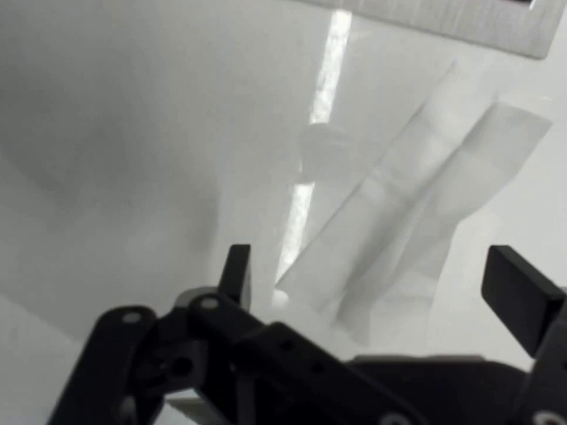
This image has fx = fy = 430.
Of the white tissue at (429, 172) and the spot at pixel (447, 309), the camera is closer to the white tissue at (429, 172).
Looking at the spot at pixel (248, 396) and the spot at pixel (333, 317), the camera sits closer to the spot at pixel (248, 396).
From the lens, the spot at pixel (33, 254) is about 0.164m away.
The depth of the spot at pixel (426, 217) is 0.201m.
